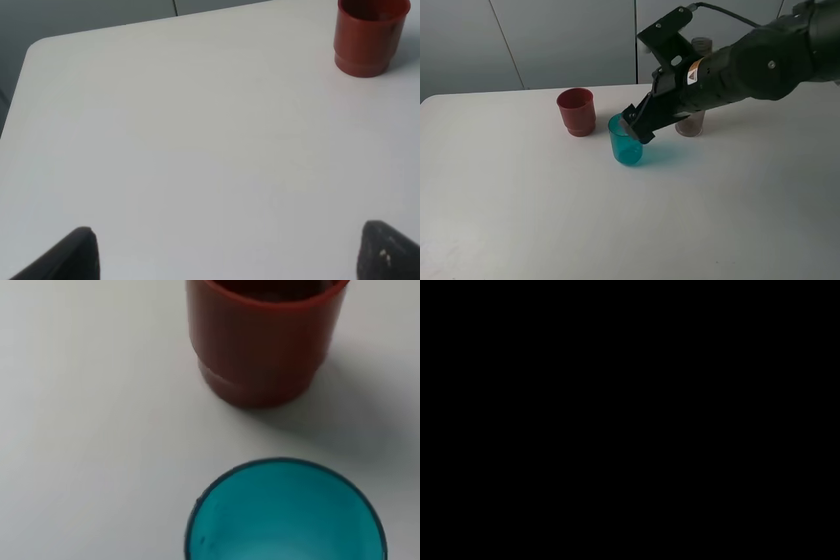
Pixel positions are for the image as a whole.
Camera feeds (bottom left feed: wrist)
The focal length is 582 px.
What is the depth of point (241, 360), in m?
0.286
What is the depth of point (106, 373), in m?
0.330
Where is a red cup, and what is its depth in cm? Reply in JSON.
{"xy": [268, 317], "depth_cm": 25.8}
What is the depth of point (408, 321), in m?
0.368
